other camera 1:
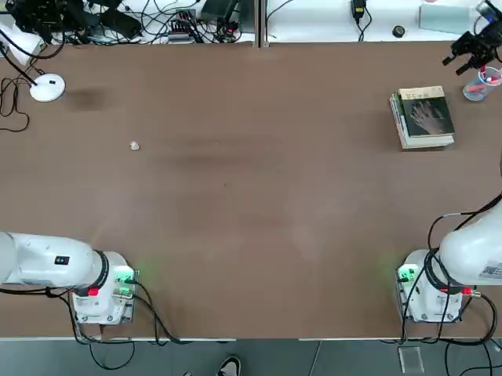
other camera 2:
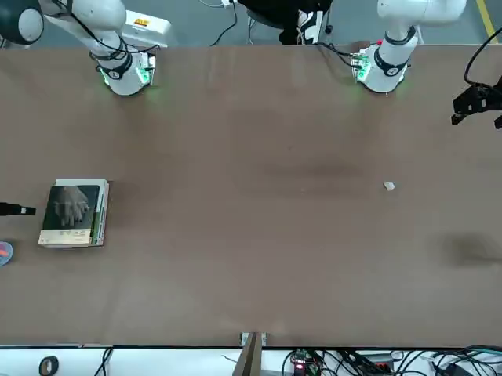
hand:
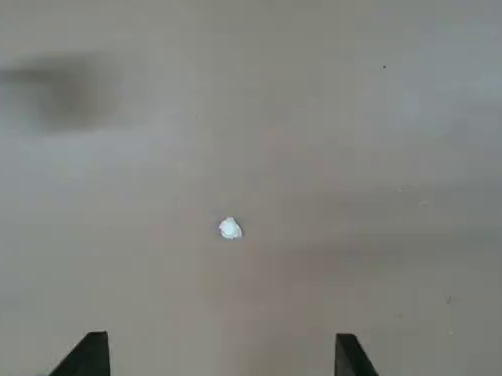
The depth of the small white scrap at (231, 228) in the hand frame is 613 mm.
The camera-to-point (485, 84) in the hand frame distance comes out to 610 mm.
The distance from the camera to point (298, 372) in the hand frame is 638 mm.
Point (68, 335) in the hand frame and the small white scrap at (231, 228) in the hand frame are 328 mm apart.
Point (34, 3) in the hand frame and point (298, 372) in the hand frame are 712 mm apart.
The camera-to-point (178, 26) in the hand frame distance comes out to 590 mm.
